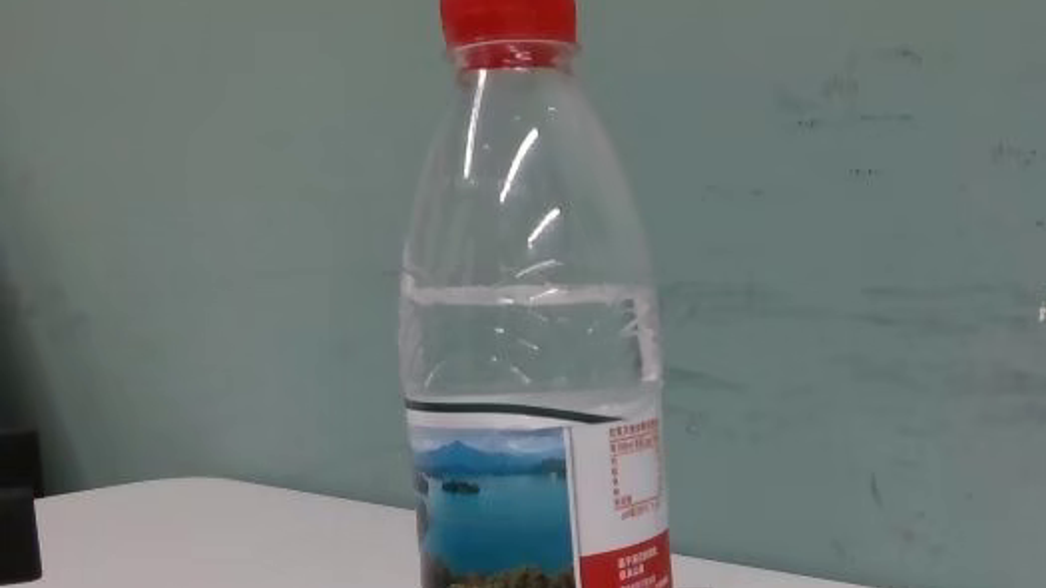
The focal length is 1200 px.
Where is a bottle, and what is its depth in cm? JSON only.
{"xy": [528, 325], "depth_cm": 27.0}
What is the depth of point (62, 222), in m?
1.07
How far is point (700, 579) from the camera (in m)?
0.60
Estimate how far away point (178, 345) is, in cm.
96.9
